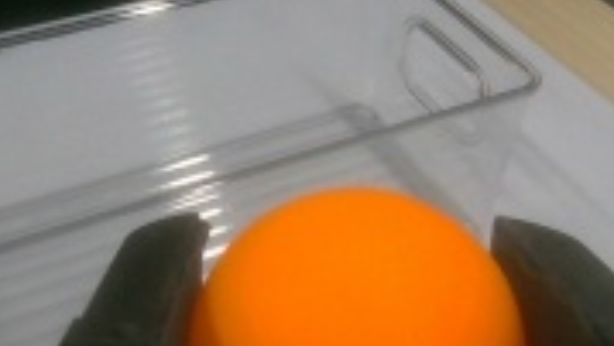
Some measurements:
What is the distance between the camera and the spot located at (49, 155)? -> around 0.283 metres
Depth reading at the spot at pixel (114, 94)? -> around 0.280 metres
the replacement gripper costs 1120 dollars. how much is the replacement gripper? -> 1120 dollars
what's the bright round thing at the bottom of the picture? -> it's a smooth orange object that looks like a ball.
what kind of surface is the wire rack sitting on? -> it's on a smooth, shiny white surface.
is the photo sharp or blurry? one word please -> blurry
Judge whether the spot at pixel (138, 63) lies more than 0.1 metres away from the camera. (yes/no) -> yes
